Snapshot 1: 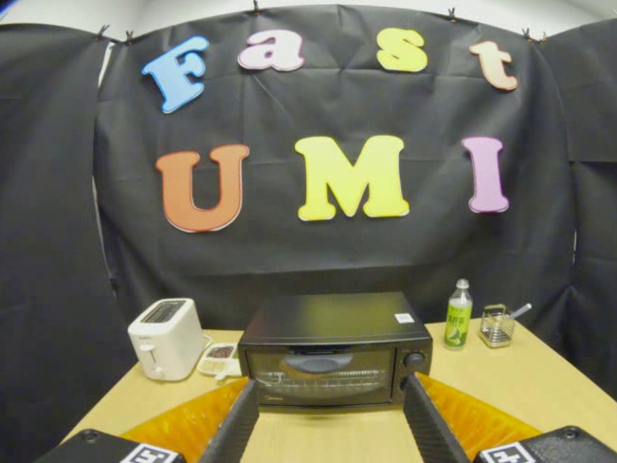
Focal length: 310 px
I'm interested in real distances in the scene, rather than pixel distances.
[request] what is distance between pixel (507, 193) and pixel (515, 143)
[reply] 21.4 centimeters
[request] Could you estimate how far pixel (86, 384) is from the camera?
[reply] 69.4 centimeters
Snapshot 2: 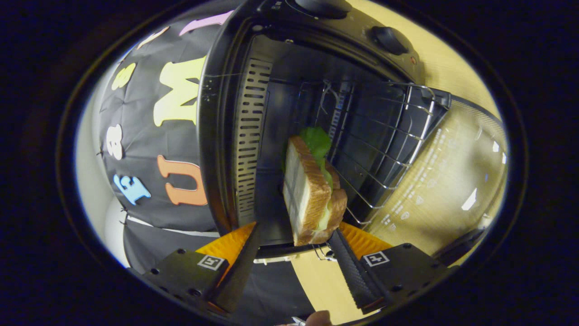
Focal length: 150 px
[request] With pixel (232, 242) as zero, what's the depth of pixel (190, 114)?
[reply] 35.1 centimeters
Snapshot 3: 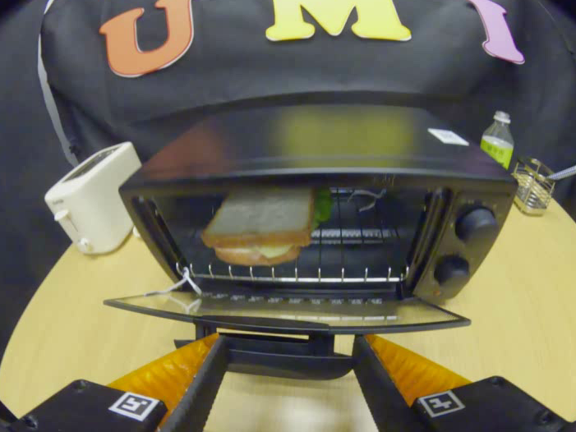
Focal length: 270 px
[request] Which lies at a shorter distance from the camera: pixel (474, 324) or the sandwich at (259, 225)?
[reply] the sandwich at (259, 225)
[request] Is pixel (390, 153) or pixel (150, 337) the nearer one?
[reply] pixel (390, 153)
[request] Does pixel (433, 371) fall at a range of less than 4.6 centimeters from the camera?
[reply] no
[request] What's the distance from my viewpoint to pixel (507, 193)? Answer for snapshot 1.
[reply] 92.0 centimeters
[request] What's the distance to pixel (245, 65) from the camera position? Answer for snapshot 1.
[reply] 93.4 centimeters
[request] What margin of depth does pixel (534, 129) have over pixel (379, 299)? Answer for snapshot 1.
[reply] 24.7 centimeters
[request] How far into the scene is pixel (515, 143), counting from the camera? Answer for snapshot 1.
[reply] 88.5 centimeters
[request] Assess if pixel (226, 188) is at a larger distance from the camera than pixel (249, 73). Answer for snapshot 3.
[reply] no
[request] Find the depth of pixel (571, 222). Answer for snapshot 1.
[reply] 85.8 centimeters
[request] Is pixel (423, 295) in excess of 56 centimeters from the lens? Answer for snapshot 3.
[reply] no
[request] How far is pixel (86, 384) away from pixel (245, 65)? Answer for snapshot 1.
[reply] 133.0 centimeters
